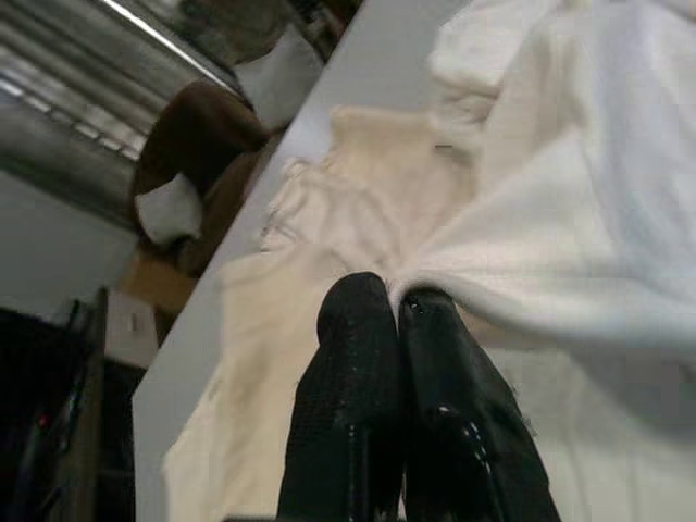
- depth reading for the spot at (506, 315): 3 inches
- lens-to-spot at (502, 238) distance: 4 inches
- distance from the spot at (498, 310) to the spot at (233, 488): 9 inches
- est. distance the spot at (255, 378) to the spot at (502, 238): 9 inches
